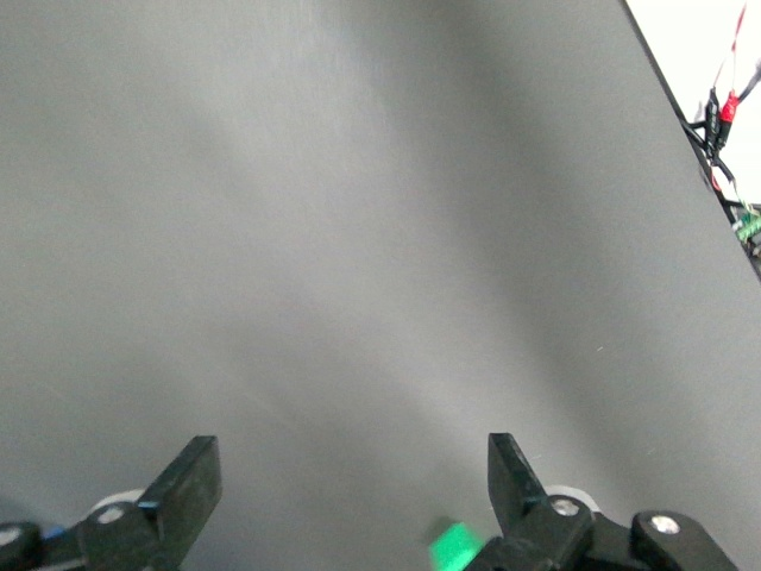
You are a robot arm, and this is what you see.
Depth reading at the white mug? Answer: no white mug visible
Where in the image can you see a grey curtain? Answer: not in the image
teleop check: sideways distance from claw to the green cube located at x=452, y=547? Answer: right: 7.2cm
